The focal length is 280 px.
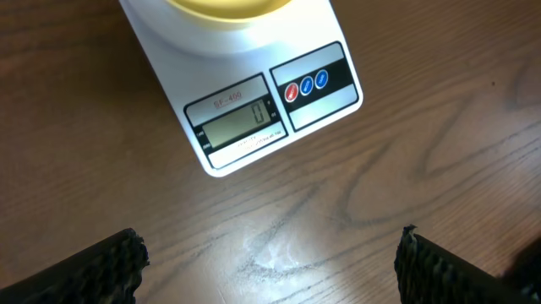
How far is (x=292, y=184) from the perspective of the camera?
246mm

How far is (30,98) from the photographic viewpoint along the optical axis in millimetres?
198

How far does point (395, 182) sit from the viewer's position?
27.0 cm

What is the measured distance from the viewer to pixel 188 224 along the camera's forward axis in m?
0.226

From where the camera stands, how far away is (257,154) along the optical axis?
0.223 m

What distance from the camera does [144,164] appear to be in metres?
0.217

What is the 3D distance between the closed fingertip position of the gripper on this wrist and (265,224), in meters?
0.149

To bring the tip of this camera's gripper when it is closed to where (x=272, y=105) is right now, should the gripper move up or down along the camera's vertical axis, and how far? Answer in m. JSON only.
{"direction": "up", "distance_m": 0.071}

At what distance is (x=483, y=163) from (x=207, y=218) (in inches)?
11.53

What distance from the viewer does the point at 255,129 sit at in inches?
8.64

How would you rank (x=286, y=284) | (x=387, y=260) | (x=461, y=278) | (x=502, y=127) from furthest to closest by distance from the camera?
1. (x=502, y=127)
2. (x=387, y=260)
3. (x=286, y=284)
4. (x=461, y=278)

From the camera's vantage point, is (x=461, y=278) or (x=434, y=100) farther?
(x=434, y=100)

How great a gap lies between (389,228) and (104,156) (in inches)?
10.31

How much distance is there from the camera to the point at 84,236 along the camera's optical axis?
20.9 cm

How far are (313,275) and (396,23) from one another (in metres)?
0.254

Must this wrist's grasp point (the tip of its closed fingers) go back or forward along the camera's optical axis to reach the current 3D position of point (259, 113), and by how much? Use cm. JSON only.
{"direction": "forward", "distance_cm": 12.3}

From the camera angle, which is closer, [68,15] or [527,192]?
[68,15]

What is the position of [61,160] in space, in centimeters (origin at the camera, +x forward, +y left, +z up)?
(20.4, 15.9, -0.6)

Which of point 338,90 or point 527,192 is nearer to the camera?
point 338,90

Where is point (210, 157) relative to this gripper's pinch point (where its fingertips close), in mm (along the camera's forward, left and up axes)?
(117, 47, 30)

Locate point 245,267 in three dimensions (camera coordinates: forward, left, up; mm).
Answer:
(238, 24, -100)

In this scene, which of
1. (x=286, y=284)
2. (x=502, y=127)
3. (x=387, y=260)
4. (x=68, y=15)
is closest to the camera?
(x=68, y=15)

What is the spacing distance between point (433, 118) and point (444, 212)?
99 millimetres

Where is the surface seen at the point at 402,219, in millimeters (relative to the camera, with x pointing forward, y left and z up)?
(273, -130, -67)

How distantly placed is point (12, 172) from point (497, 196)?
45.0cm

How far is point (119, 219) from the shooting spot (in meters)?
0.214

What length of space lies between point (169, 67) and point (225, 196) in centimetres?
11.0
